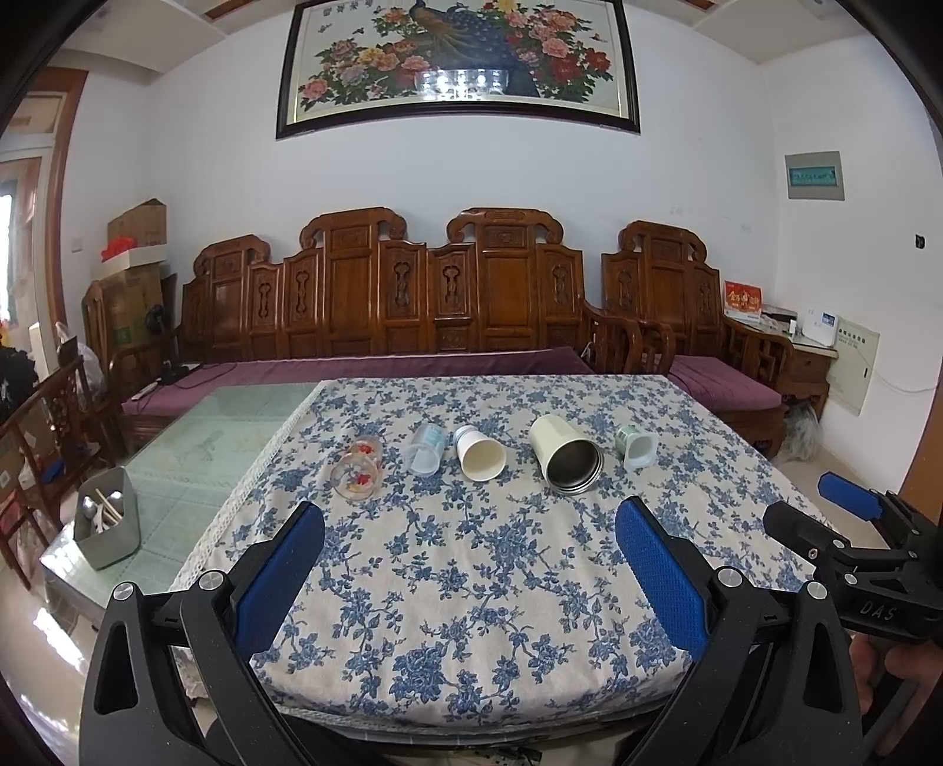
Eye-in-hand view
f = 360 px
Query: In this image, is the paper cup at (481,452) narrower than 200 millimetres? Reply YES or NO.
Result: YES
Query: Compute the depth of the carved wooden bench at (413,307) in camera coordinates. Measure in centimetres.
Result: Around 156.8 centimetres
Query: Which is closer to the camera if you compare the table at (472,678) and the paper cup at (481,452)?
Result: The table
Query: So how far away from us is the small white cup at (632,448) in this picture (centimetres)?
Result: Around 56.1 centimetres
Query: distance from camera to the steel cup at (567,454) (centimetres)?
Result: Around 52.6 centimetres
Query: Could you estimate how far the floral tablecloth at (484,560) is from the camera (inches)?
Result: Around 15.9 inches
